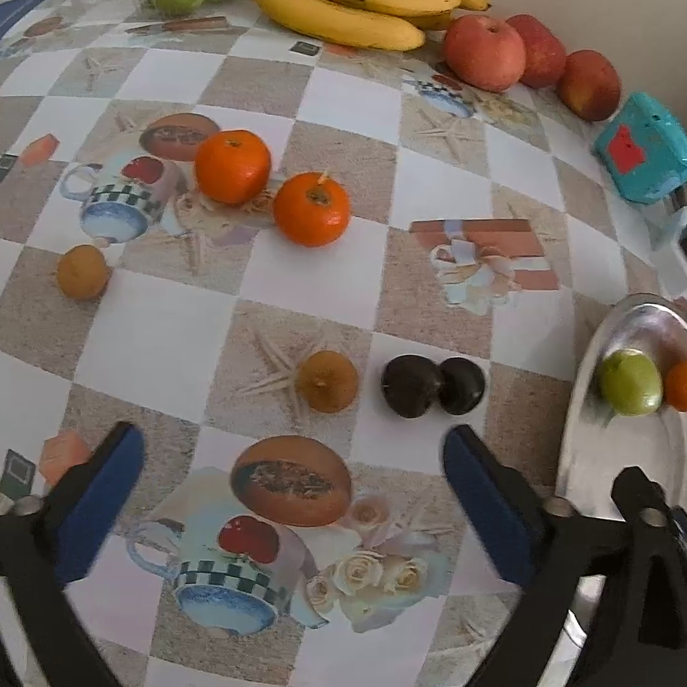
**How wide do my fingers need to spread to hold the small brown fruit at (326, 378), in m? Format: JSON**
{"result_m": 0.024}

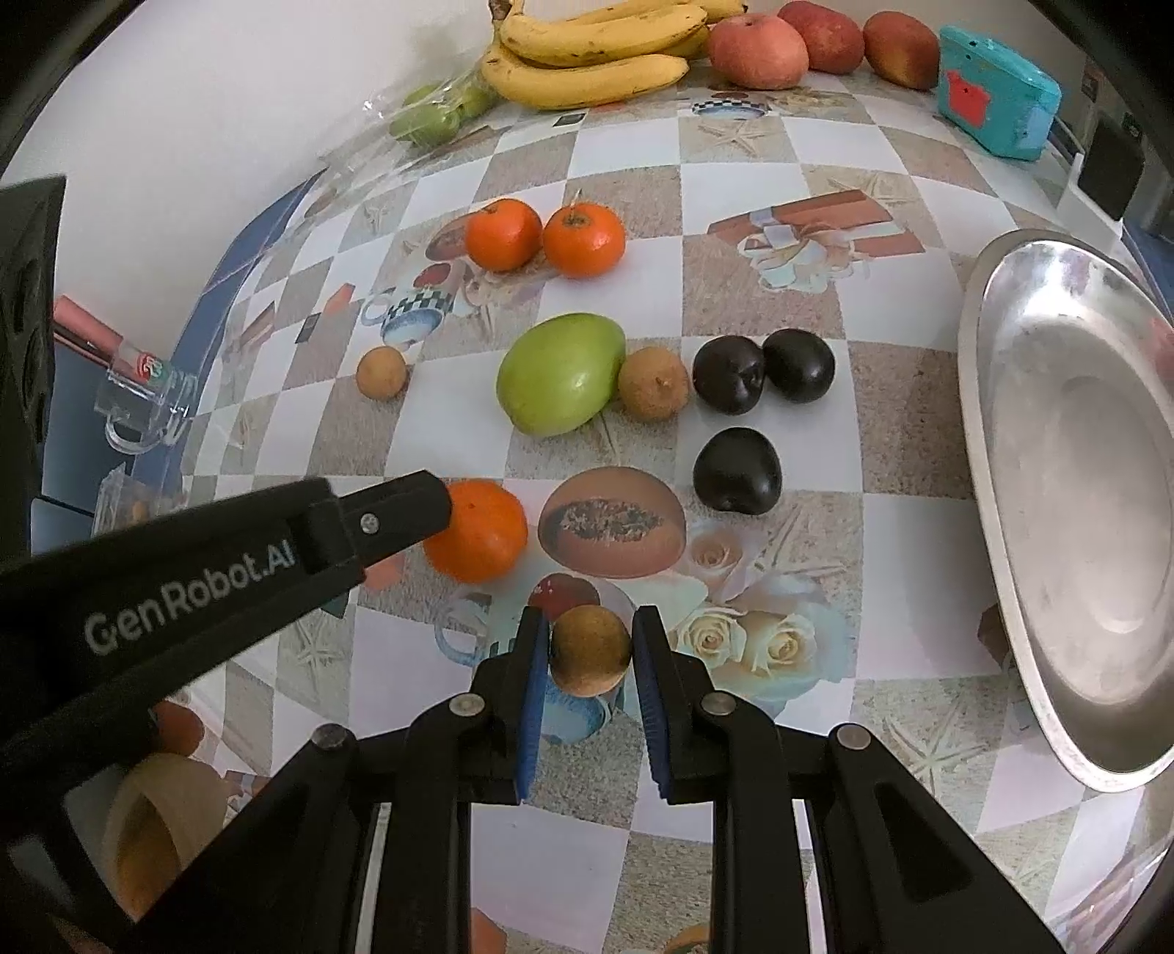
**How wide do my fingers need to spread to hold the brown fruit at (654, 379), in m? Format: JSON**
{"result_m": 0.024}

